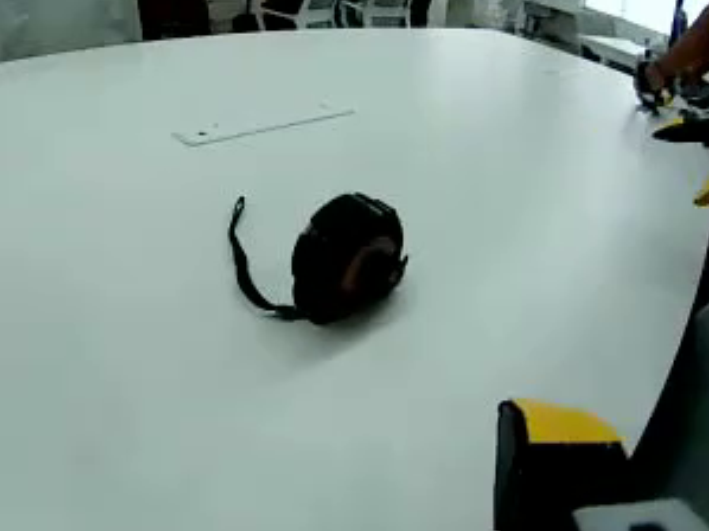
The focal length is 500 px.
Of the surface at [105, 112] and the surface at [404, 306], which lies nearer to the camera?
the surface at [404, 306]
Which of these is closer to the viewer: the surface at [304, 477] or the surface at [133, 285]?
the surface at [304, 477]
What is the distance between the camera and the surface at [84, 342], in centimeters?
31.6 centimeters
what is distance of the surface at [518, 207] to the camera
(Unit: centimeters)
60.2 centimeters
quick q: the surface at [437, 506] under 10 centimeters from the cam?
no
